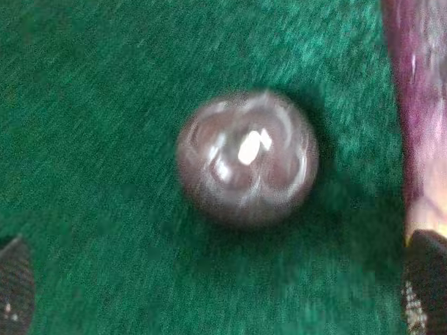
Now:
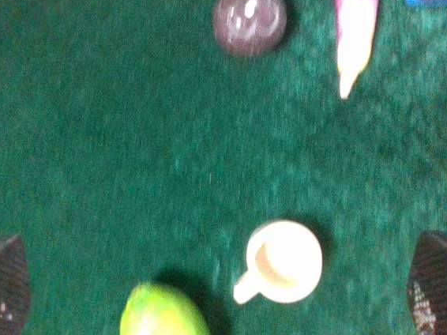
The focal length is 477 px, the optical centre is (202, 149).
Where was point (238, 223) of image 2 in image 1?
out of view
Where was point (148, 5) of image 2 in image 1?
[70, 122]
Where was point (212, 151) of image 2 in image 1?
out of view
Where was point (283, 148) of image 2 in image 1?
out of view
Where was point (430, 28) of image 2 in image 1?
out of view
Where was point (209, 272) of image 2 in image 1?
out of view
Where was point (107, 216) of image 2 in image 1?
out of view
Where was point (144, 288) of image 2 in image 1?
out of view
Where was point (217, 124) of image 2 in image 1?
out of view
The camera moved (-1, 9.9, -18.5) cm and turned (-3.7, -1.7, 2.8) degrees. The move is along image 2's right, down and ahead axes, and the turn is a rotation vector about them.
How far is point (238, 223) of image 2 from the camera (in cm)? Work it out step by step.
In image 1: out of view, so can't triangulate
Estimated depth: about 40.4 cm
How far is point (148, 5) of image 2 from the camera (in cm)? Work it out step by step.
In image 1: (70, 122)
Lens distortion: small
Corrected for the turn = (70, 122) rotated by (3.7, 1.7, -2.8) degrees = (83, 97)
Shift in y = 97 - 5 = 92 px
Pixels from centre = 97 - 149 = -52 px
Depth = (focal length * move down - pixels from centre * move ahead) / shift = (477 * 9.9 - (-52) * (-18.5)) / 92 = (4722.3 - 962) / 92 = 3760.3 / 92 = 40.9 cm
